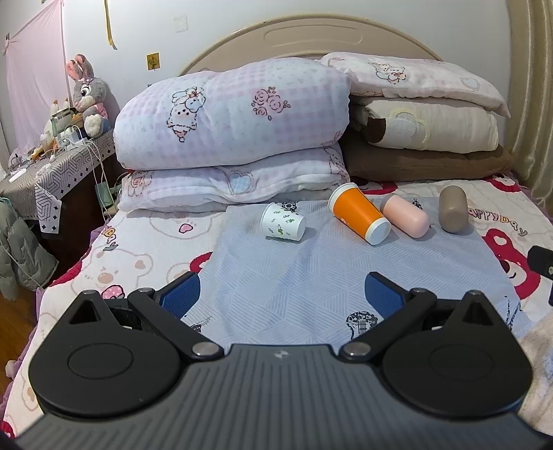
Input: Estimate how far from the lens point <477, 129> is. [millimeters]
Output: 609 mm.
Input: Work out how far the pink cup located at <405, 215> is from the camera's viewpoint. [millimeters]
Output: 516 mm.
Input: For the taupe cup located at <453, 208> and point <477, 85>, whose distance to the camera is larger?
Output: Point <477, 85>.
Input: the light blue cloth located at <283, 277> further from lens than point <415, 309>
Reply YES or NO.
Output: YES.
Input: Point <407, 167> or point <123, 251>, which one's closer?
Output: Point <123, 251>.
Input: depth of point <461, 319>
[millimeters]
Output: 66 mm.
